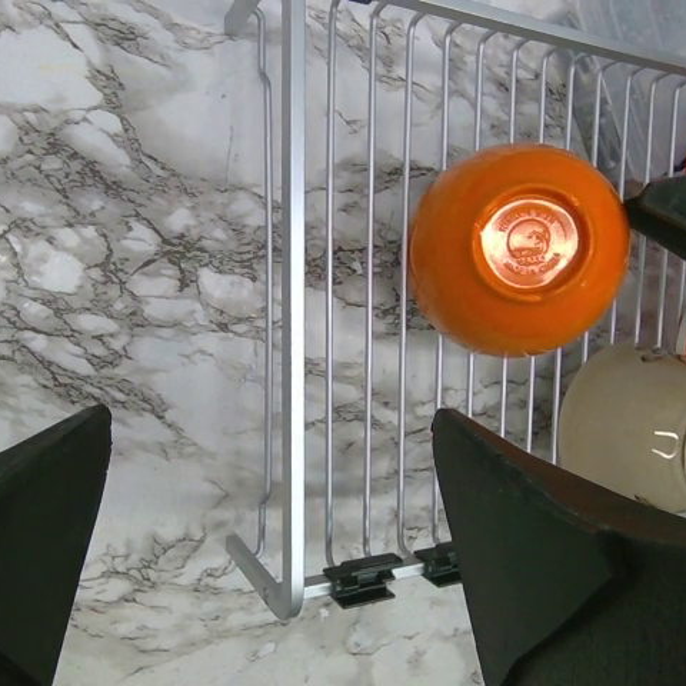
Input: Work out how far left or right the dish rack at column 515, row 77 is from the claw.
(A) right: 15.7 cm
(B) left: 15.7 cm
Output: A
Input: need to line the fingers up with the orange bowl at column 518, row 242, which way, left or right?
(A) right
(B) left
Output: A
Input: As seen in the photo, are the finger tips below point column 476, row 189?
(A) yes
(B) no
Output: A
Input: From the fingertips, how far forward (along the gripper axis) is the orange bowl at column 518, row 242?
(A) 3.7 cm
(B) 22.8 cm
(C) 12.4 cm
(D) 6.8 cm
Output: C
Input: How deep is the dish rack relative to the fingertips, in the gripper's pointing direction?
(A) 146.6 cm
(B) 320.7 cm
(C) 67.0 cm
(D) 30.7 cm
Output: D
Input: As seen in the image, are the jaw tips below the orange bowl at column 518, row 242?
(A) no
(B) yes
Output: B
